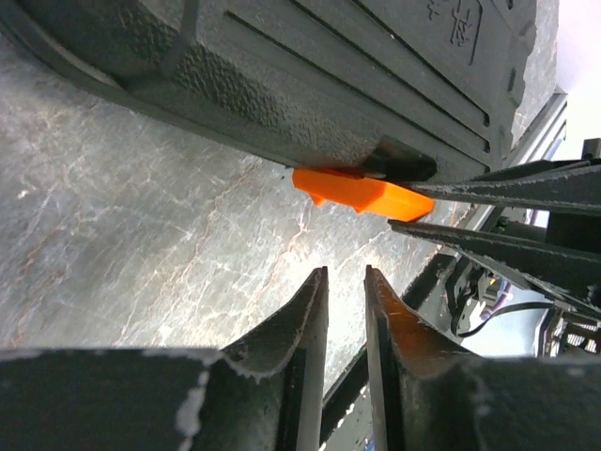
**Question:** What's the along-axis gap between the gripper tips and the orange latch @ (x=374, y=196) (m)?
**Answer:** 0.019 metres

